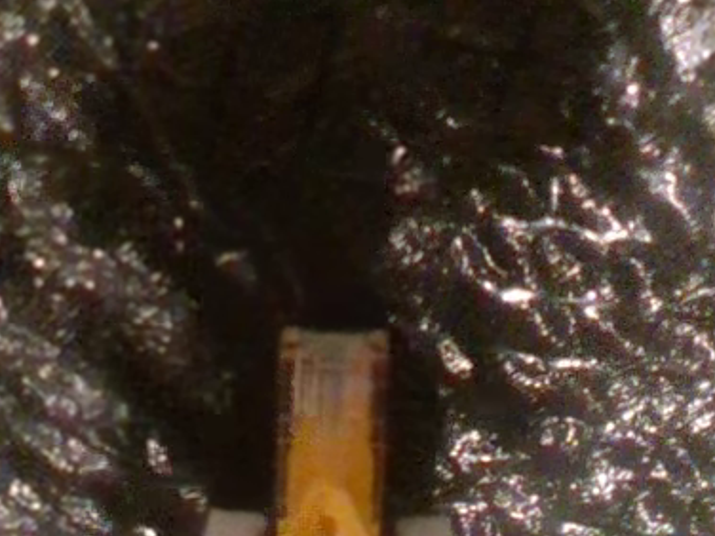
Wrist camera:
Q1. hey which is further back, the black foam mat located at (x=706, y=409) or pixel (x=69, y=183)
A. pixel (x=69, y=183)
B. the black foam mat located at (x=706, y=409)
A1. B.

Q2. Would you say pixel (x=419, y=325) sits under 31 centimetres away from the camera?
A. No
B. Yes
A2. B.

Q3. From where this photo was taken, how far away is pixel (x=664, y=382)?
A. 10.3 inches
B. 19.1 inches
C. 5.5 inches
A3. C.

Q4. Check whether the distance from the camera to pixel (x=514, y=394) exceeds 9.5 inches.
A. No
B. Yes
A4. A.

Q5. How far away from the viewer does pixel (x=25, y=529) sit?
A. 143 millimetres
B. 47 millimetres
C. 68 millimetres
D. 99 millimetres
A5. A.

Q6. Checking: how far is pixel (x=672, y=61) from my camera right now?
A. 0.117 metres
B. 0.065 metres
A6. A.

